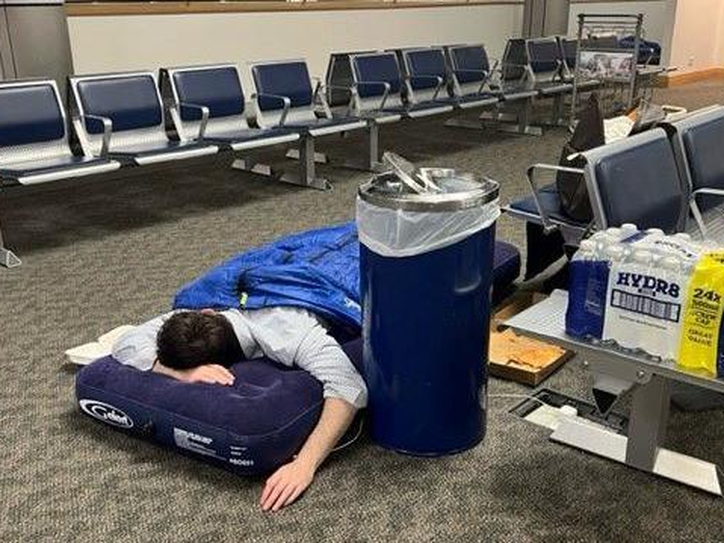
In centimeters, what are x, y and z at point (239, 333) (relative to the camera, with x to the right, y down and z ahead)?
(-35, 17, 222)

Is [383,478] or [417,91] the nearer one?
[383,478]

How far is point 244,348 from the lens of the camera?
7.37 ft

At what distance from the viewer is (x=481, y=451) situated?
2.17m

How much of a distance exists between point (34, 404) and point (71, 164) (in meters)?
1.80

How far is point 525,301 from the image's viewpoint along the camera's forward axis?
9.84ft

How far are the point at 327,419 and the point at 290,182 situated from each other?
3.34 m

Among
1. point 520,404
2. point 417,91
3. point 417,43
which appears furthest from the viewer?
point 417,43

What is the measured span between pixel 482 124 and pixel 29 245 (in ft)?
15.3

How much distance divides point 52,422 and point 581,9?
29.5 feet

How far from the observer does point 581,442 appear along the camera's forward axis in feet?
7.13

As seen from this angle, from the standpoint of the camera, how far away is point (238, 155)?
5.78 metres

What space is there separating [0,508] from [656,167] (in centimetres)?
205

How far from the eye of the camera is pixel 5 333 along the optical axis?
115 inches

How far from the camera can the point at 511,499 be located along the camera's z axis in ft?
6.46

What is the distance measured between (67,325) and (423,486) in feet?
5.41

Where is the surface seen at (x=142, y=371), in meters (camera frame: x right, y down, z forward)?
(-0.61, 0.28, 2.20)

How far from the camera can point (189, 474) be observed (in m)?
2.08

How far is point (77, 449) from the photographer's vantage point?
7.17 feet

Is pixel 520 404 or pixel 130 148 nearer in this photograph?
pixel 520 404

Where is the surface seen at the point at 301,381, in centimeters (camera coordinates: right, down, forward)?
(-16, 30, 211)

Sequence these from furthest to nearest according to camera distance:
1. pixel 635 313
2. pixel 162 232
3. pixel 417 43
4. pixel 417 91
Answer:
pixel 417 43 → pixel 417 91 → pixel 162 232 → pixel 635 313

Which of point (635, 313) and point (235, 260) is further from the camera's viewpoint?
point (235, 260)
